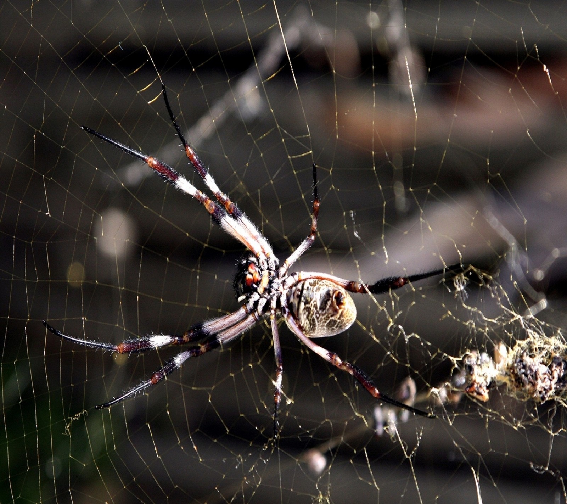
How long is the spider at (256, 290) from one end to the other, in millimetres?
around 102 mm
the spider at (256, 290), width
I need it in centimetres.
around 7.2 cm
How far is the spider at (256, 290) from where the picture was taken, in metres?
around 0.162 m
